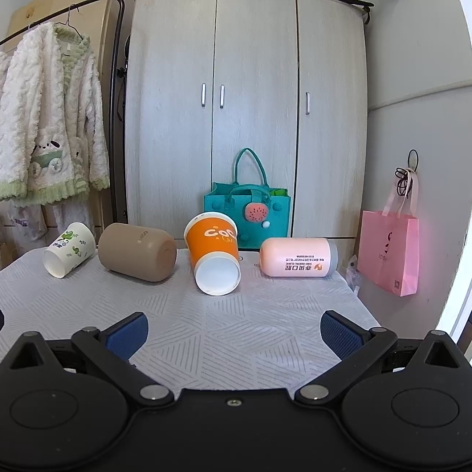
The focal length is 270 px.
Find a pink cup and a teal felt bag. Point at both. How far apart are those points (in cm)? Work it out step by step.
Pink cup: pixel (297, 257), depth ≈ 38.9 cm
Teal felt bag: pixel (248, 214), depth ≈ 89.6 cm
Offset in the image plane ≈ 14.0 cm
Depth offset = 89.6 − 38.9 = 50.7 cm
Straight-line distance = √(offset in the image plane² + depth offset²) = √(14.0² + 50.7²) = 52.6 cm
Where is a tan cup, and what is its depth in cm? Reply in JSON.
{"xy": [137, 251], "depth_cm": 35.2}
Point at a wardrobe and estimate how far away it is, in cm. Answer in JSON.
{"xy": [248, 108], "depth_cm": 96.6}
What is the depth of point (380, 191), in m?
1.022
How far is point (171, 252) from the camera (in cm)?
38.1
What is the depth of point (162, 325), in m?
0.285
